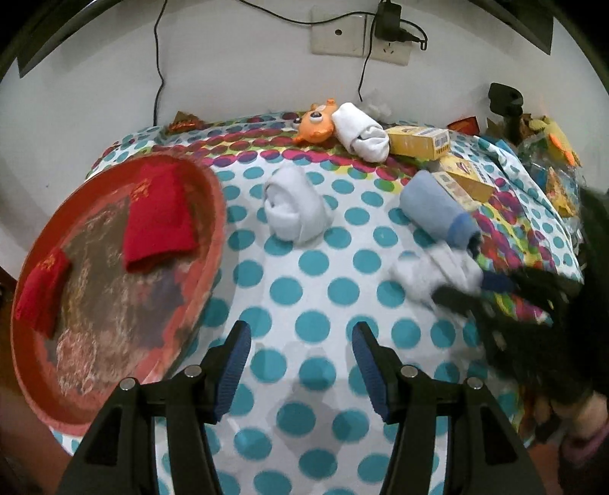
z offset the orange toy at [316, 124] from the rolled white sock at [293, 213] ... 8.8 centimeters
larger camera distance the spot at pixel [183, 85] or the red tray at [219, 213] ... The spot at pixel [183, 85]
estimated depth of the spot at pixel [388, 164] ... 26.3 centimeters
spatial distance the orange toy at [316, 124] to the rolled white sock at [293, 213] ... 16.3 centimeters
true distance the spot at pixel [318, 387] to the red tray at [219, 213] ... 13.9 centimeters
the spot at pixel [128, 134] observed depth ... 31.7 centimeters
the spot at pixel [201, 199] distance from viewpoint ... 21.7 centimeters
